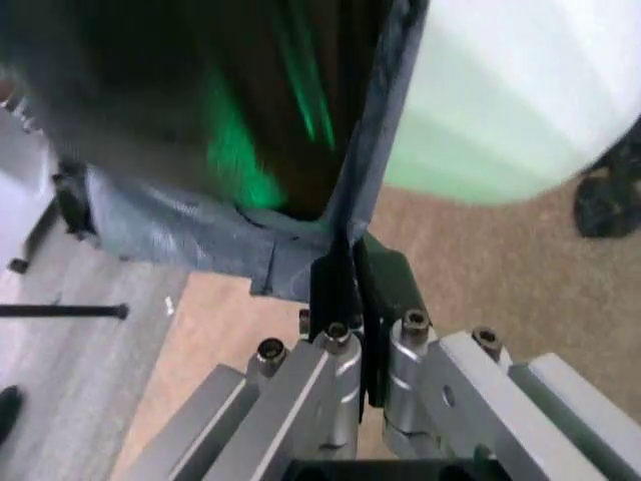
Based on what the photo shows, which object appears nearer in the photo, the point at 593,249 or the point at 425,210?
the point at 593,249

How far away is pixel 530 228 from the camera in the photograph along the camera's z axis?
40.8 centimetres

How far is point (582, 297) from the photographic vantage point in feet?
1.16

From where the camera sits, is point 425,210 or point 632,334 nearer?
point 632,334

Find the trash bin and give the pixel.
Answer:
(521, 89)

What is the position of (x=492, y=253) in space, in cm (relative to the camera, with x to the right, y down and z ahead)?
(23.0, 0.9, 42.1)

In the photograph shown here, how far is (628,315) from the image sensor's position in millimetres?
328

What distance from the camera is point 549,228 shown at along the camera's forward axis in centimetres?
39.6

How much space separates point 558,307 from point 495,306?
63 millimetres

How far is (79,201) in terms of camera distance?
0.75 m

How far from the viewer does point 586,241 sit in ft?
1.22

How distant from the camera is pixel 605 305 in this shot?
1.117 feet

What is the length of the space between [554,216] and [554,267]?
0.05 metres

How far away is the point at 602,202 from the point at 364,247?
40.4 cm

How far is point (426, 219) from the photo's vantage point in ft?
1.61

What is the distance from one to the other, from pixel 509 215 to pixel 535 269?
0.06m

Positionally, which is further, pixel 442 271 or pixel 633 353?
pixel 442 271

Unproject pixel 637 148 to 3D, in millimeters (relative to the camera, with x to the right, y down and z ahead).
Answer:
(374, -83, 373)
